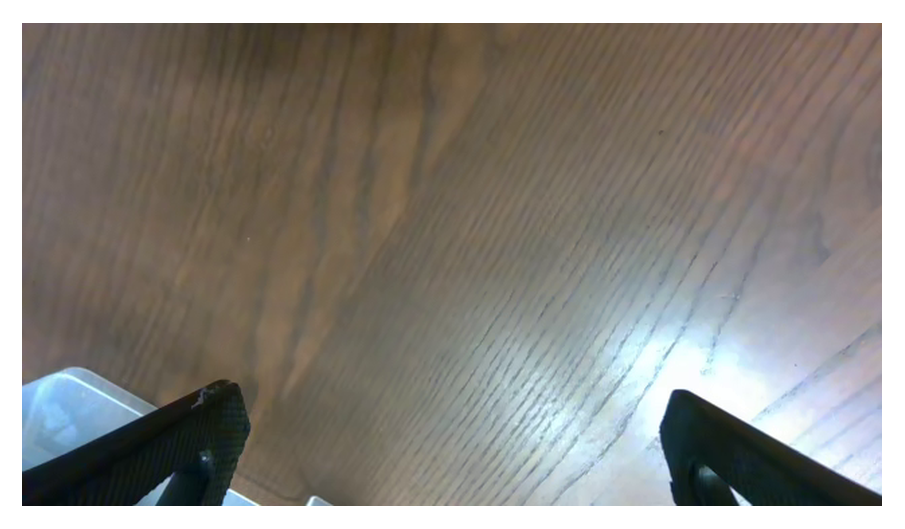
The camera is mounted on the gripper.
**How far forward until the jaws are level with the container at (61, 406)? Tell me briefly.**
Around 129 millimetres to go.

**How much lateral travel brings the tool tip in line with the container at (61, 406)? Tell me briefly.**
Roughly 236 millimetres to the left.

